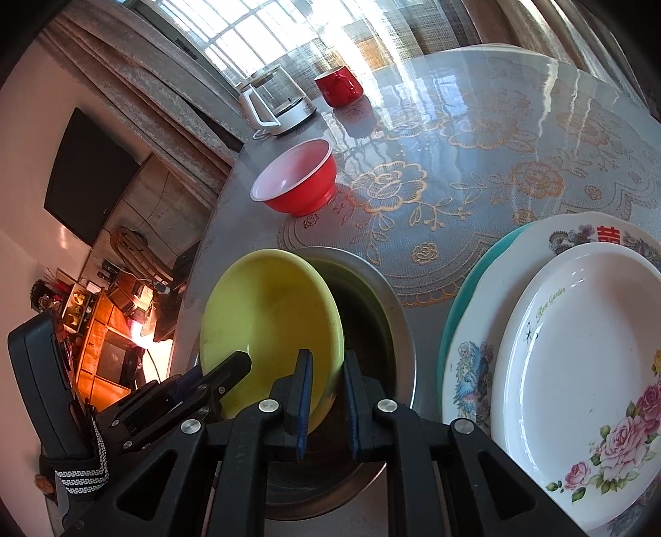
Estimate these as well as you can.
[request] Is the distance from the camera to the point at x=304, y=386 greater than the distance to the point at x=284, y=278? Return JSON.
[reply] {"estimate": false}
[request] distance from the point at x=238, y=123 to the point at x=419, y=180 (centimeters)? Return JSON.
[reply] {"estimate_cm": 91.5}
[request] How far is the point at x=238, y=123 from me, looking through this camera (centimeters)? Return JSON.
[reply] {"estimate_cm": 81.6}
[request] how far past the point at x=146, y=208 is the point at x=133, y=306, depth-wise
In centimeters, please. Return JSON.
[reply] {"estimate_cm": 49.3}
[request] Is the point at x=370, y=284 nearer to the camera than the point at x=419, y=180, or the other way round? Return JSON.
[reply] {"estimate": "point at x=370, y=284"}
[request] Work out how far the point at x=304, y=386 is from the point at x=284, y=278. In centimeters, please. Return JSON.
[reply] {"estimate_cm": 7.9}
